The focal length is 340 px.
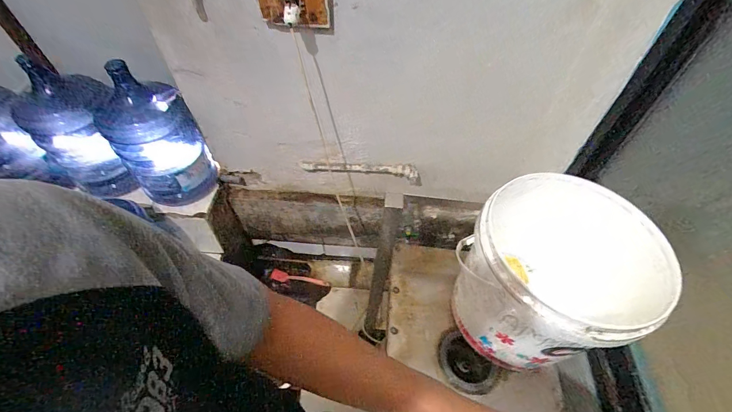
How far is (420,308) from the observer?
2.604 feet

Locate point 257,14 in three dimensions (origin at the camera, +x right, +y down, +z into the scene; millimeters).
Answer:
(-258, -454, 810)

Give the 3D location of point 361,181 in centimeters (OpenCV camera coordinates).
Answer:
(-1.8, -9.1, 127.3)

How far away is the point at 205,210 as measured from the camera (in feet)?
3.943

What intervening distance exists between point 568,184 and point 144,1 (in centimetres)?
105.7

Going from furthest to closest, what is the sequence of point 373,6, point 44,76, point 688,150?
point 44,76 → point 373,6 → point 688,150

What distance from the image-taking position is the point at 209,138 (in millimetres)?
1174

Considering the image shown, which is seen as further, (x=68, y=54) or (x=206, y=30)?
(x=68, y=54)

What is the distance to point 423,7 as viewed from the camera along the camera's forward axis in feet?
2.690

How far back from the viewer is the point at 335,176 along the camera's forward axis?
1.251 meters

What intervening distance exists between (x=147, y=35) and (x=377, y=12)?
61.8 centimetres

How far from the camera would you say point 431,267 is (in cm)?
91.2

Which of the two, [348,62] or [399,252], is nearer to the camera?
[399,252]

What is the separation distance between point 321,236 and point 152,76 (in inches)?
33.41

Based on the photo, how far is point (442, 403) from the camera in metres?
0.364

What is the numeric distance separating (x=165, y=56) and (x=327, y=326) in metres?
0.930

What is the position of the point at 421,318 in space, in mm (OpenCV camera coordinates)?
(127, 258, 781)

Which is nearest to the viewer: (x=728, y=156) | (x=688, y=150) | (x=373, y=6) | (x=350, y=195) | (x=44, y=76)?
(x=728, y=156)

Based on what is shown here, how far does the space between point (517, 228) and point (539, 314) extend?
0.316 m

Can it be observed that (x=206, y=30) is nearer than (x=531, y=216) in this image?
No

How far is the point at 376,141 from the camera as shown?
1157mm

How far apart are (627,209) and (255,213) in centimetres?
119.9

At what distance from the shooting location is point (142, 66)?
3.249 feet
